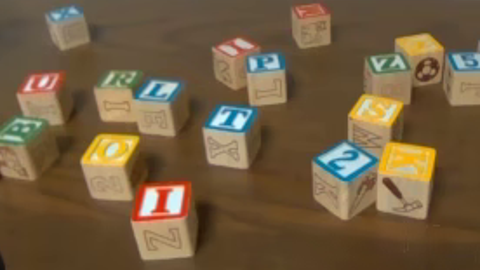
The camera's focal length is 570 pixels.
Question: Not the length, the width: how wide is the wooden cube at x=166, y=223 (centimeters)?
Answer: 3.3 cm.

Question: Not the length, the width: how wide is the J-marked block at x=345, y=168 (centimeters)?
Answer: 3.6 cm.

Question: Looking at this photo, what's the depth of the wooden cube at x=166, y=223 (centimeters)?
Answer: 29.7 cm.

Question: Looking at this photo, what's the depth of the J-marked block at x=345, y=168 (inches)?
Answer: 12.7 in.

